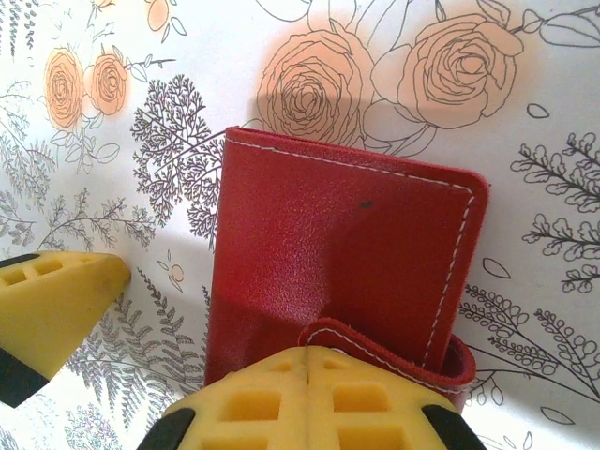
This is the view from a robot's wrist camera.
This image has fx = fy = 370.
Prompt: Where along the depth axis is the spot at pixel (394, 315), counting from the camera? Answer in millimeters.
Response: Around 85 mm

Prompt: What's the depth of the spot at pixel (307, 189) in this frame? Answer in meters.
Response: Around 0.09 m

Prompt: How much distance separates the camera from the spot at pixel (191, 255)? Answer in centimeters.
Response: Around 15 cm

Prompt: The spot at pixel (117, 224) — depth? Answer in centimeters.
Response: Around 17 cm

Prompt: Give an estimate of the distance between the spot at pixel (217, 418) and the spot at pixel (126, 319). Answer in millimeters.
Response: Around 140 mm

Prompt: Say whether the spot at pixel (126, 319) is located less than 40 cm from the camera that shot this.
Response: Yes

